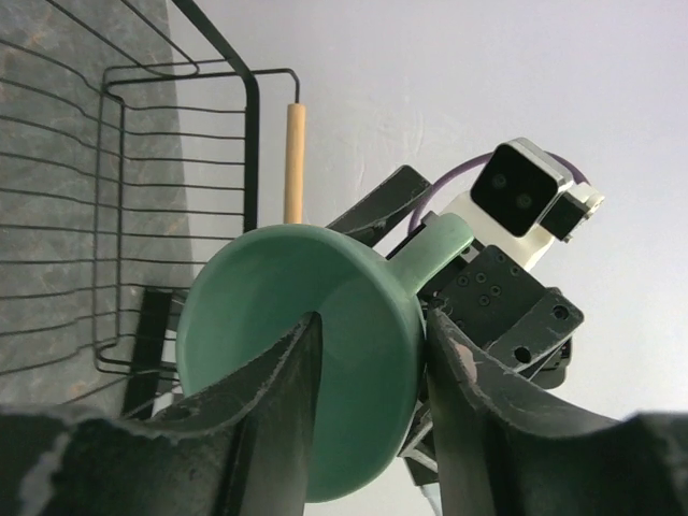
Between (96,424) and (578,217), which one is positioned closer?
(96,424)

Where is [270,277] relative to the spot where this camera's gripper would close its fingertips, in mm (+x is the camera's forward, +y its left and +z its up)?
(2, 32, 13)

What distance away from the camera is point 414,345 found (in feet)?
0.406

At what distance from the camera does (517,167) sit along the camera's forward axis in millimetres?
242

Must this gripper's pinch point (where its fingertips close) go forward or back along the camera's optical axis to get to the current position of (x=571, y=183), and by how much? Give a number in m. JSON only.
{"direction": "forward", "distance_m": 0.089}

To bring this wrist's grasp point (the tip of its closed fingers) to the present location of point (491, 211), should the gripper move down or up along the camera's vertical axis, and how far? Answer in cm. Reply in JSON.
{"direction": "up", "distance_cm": 4.6}

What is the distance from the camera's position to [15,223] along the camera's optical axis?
0.387m

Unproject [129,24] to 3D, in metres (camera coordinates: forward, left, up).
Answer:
(0.520, 0.232, 0.254)

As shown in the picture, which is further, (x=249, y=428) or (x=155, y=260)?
(x=155, y=260)

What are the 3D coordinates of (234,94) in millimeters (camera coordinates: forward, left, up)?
(658, 150, 228)

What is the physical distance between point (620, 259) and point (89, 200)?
0.670 metres

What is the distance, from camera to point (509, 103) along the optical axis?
607mm

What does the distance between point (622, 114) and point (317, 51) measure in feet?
1.367

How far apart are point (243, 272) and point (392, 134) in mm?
530

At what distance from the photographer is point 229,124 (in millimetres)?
669

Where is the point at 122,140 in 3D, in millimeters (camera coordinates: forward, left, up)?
(515, 237, 126)

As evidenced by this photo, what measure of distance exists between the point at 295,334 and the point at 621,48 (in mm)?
653

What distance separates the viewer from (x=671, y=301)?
643mm

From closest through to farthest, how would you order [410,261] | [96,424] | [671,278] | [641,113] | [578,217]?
[96,424]
[410,261]
[578,217]
[641,113]
[671,278]

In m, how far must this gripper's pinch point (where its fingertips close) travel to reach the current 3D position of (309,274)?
0.024

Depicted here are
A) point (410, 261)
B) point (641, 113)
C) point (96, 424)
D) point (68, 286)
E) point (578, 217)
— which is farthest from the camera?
point (641, 113)

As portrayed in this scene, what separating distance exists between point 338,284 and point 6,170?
1.180 feet

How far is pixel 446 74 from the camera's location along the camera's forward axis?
1.998ft

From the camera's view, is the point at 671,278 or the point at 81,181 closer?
the point at 81,181

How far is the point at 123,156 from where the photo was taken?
0.518m

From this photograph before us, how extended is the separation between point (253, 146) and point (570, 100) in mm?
419

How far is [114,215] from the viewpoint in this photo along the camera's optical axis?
50.8 cm
